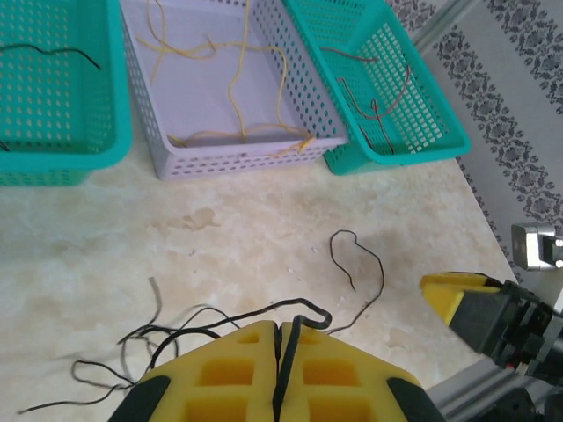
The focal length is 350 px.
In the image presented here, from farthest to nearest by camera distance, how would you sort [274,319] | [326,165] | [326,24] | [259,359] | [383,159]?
[326,24]
[326,165]
[383,159]
[274,319]
[259,359]

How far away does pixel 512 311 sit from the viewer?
0.957 feet

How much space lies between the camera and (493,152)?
748 millimetres

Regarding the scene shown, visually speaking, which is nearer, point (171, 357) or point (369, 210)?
point (171, 357)

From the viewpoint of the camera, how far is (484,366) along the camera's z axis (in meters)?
0.528

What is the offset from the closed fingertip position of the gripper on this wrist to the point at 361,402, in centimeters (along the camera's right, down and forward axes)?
(1.4, -0.2, -3.5)

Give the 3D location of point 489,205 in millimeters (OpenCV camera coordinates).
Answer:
(475, -19, 761)

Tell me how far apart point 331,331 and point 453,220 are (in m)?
0.366

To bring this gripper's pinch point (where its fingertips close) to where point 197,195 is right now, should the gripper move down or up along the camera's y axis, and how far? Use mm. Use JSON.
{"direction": "up", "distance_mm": 57}

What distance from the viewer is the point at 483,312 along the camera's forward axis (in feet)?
0.972

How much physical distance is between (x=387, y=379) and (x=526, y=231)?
0.320m

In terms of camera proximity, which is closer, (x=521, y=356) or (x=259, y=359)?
(x=259, y=359)

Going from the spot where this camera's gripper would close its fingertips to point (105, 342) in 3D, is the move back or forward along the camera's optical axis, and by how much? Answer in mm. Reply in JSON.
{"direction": "forward", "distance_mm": 226}

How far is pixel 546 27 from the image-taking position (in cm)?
65.0

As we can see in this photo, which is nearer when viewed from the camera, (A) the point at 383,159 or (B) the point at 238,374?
(B) the point at 238,374

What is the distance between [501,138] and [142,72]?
723 mm

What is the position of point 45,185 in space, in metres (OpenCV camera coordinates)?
(-0.230, -0.029, 0.342)

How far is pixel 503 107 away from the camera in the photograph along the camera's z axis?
2.372ft

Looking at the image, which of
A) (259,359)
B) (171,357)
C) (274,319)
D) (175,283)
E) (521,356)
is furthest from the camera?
(274,319)

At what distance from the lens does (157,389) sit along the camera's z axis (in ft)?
0.199

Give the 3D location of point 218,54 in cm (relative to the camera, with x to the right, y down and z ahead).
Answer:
(-8.9, -24.9, 54.0)

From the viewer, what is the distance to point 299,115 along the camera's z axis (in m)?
0.542

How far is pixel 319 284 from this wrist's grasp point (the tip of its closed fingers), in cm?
36.8

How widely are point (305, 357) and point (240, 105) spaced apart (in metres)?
0.488

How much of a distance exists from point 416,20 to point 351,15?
0.253 meters

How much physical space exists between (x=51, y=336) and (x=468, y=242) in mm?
652

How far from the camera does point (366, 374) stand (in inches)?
2.57
